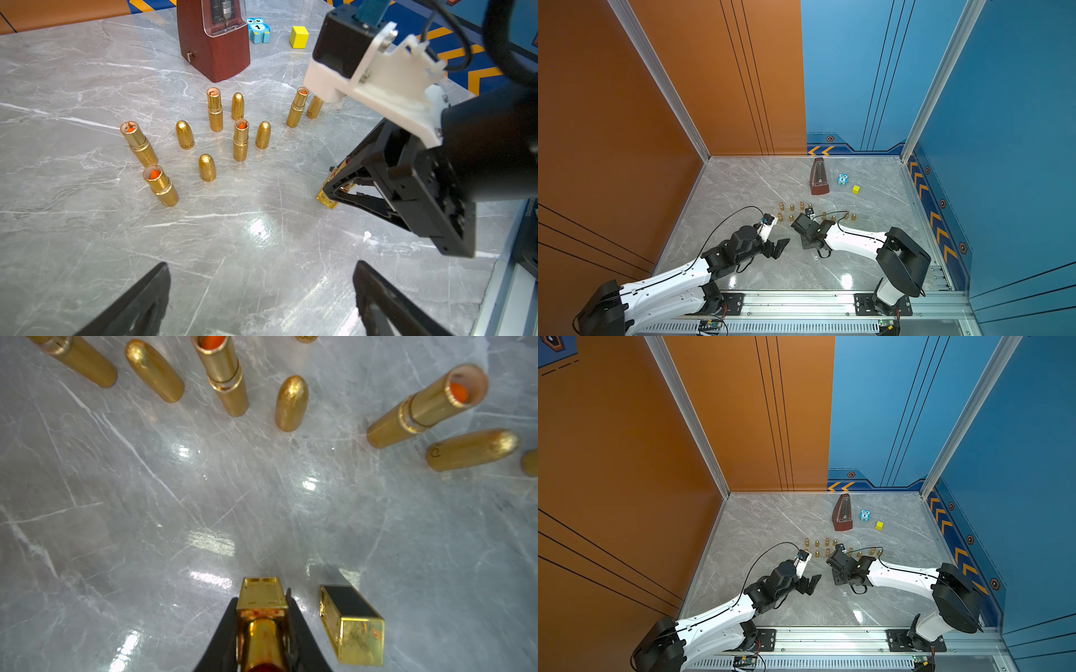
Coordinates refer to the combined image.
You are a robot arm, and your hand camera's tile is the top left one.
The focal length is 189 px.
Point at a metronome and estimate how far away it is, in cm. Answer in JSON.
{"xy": [215, 58], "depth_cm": 30.0}
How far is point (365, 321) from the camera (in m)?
0.086
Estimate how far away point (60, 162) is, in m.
0.221
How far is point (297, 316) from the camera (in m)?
0.178
